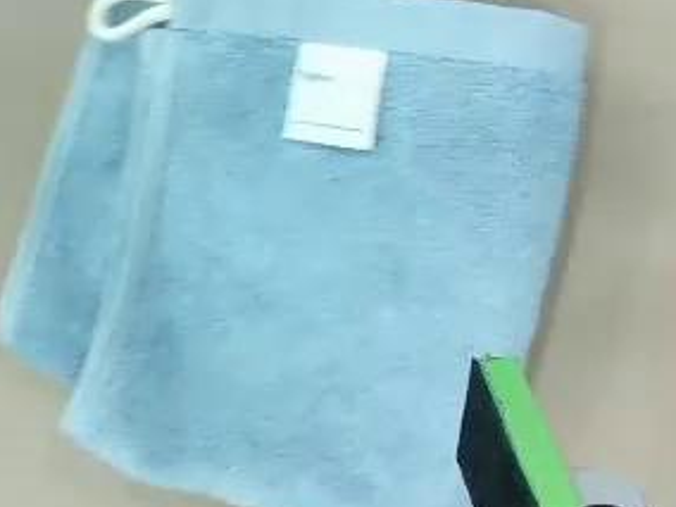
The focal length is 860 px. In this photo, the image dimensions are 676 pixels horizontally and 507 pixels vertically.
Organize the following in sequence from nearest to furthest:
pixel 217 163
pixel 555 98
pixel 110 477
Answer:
pixel 555 98 → pixel 217 163 → pixel 110 477

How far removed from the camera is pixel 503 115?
0.277 meters

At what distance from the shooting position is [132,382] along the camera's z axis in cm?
30.9

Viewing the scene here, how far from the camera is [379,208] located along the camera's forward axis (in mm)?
290

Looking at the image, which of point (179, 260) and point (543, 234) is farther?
point (179, 260)

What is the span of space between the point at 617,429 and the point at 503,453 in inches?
7.77

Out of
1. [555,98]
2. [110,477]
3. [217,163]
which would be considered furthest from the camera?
[110,477]

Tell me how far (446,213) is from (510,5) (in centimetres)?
8.1

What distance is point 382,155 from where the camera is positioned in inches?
11.38

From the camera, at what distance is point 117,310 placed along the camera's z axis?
0.310 meters

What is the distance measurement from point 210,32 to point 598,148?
145 millimetres

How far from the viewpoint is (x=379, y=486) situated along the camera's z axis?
0.970 feet

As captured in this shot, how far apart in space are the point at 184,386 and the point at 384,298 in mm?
78

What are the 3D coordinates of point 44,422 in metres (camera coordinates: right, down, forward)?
(-0.118, 0.071, 0.336)

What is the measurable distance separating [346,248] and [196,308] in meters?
0.058

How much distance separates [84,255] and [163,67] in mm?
77

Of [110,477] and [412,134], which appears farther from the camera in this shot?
[110,477]

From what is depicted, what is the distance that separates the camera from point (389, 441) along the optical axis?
29.4cm

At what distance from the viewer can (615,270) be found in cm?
29.8

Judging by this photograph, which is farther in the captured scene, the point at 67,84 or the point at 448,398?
the point at 67,84

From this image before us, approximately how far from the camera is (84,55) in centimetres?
31.9

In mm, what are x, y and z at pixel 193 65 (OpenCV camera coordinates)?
(-51, -67, 303)

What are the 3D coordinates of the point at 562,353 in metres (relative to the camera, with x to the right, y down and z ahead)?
(0.080, 0.036, 0.302)
